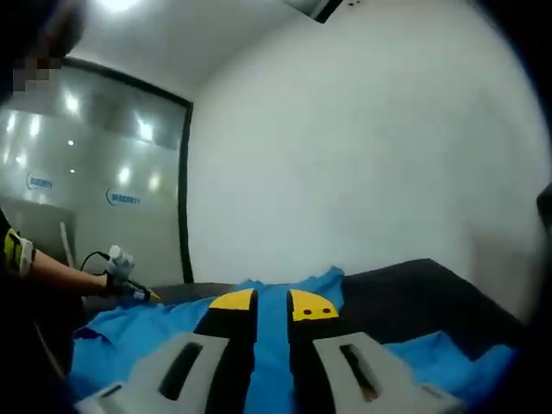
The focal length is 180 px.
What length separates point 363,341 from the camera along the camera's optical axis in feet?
0.16

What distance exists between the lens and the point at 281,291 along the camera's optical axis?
486 millimetres

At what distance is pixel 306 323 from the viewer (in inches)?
2.72

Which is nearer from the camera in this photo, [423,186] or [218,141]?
[423,186]

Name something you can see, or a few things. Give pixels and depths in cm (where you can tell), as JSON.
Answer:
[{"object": "black table", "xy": [414, 289], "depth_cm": 22.6}, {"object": "white wall", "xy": [362, 155], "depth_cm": 57.8}, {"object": "blue cloth", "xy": [138, 332]}]

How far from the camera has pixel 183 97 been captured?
135.1 cm

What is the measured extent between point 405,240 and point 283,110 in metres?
0.76

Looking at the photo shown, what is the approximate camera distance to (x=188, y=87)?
4.264 feet

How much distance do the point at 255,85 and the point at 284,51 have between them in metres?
0.33

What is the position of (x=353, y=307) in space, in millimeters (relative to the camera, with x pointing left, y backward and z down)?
(-135, -256, 174)

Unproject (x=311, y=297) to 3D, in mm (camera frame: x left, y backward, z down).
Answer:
(-21, -92, 52)

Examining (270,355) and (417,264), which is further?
(417,264)

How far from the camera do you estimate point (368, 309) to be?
22.7 cm

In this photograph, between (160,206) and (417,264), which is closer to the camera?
(417,264)

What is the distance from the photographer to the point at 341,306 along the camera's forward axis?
10.95 inches

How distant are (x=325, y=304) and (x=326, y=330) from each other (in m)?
0.02

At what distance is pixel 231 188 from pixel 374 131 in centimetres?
72.3

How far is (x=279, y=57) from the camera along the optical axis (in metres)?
0.88
